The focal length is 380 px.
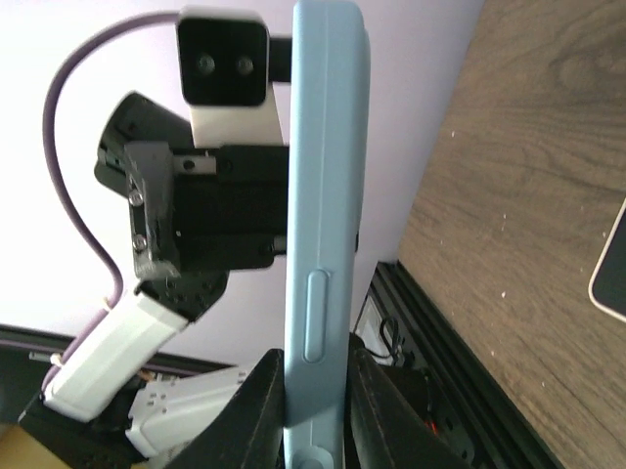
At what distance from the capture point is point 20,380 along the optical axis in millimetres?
746

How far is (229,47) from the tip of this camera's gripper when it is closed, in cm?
15.5

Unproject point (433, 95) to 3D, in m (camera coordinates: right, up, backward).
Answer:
(0.201, 0.228, -0.622)

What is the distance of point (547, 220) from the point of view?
322 millimetres

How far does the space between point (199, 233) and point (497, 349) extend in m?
0.291

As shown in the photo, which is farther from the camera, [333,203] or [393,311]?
[393,311]

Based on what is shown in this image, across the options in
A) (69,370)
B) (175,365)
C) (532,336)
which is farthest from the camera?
(175,365)

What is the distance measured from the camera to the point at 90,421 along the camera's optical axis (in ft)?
1.231

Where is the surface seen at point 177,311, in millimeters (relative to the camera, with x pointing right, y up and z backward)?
(-113, -65, -321)

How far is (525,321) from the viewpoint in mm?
320

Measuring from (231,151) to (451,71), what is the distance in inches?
21.27

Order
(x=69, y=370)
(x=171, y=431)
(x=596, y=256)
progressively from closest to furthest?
(x=596, y=256) < (x=69, y=370) < (x=171, y=431)

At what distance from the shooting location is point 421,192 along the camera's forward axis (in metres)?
0.590

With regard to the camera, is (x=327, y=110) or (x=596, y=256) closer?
(x=327, y=110)

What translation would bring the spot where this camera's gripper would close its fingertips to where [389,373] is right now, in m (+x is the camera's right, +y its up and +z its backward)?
(0.085, -0.119, -0.323)

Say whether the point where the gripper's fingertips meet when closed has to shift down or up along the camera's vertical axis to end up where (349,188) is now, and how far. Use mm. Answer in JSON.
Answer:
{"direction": "up", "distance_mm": 43}

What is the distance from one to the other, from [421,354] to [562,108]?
29.6 cm

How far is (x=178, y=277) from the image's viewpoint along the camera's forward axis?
0.985 ft

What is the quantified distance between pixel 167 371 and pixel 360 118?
78.1 centimetres

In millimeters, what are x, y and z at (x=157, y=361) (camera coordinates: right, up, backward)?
(-299, -248, -741)

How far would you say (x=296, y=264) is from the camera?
0.234 ft

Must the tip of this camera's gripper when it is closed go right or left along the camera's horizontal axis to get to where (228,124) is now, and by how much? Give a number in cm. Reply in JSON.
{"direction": "left", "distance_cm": 4.7}

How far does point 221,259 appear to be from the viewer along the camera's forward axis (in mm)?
205

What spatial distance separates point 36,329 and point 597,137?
869 millimetres

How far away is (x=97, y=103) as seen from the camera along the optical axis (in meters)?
0.570

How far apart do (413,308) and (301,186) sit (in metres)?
0.492

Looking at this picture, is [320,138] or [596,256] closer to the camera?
[320,138]
